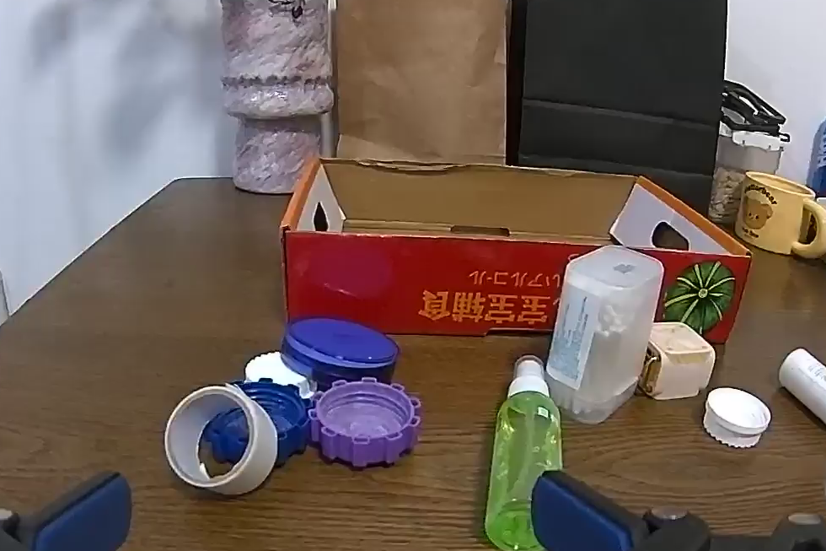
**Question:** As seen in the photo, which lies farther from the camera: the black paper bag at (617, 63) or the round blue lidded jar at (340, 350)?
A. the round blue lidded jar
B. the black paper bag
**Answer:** B

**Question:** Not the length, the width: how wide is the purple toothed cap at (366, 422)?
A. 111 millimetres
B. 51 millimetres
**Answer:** B

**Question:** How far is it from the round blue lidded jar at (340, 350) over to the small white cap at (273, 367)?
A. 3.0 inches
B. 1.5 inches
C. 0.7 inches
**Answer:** B

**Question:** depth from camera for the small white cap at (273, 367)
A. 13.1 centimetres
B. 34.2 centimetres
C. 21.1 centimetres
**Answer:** B

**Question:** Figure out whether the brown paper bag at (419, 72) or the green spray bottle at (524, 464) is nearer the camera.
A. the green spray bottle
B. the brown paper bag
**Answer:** A

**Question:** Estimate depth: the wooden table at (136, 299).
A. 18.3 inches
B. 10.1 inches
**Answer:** A

